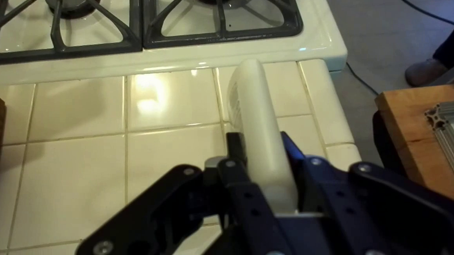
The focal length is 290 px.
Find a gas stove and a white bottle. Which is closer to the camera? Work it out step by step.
Gas stove: pixel (137, 48), depth ≈ 40.0 cm
White bottle: pixel (260, 122), depth ≈ 15.3 cm
Compare the depths: 15.3 < 40.0
Answer: white bottle
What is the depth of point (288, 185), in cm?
13.1
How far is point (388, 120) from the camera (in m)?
0.500
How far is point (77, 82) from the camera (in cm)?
37.1
